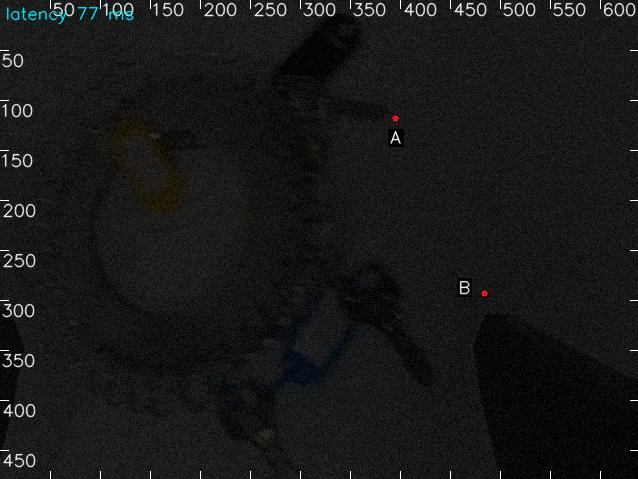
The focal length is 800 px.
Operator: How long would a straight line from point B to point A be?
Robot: 84 mm.
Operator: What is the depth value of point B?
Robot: 313 mm.
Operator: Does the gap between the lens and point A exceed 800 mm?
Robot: No.
